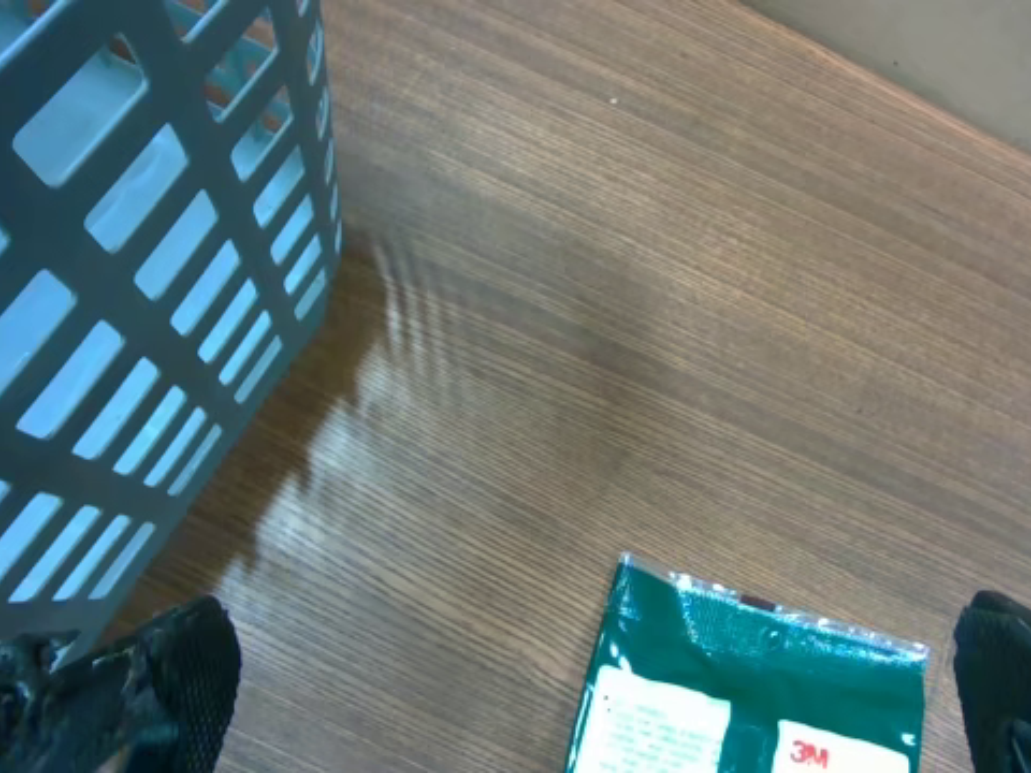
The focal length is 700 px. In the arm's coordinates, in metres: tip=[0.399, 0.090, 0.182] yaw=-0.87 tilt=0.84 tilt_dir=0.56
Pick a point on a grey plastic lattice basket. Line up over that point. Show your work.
Grey plastic lattice basket: at (129, 222)
Going straight down, the gripper lands at: (524, 648)
Error right in the image ≈ -0.095 m
Error up in the image ≈ 0.081 m
Image right, in the arm's axes = (cos(yaw), sin(yaw)) = (cos(-0.87), sin(-0.87)) = (0.645, -0.764)
Image up, in the arm's axes = (-sin(yaw), cos(yaw)) = (0.764, 0.645)
Move = error right × image right + error up × image up = -0.095 × (0.645, -0.764) + 0.081 × (0.764, 0.645) = (0.001, 0.125) m
Target = tip + move = (0.399, 0.090) + (0.001, 0.125) = (0.400, 0.215) m
Distance to move = √(0.001² + 0.125²) = 0.125 m
Already lined up (within 0.02 m)? 0.125 ≥ 0.02, so no
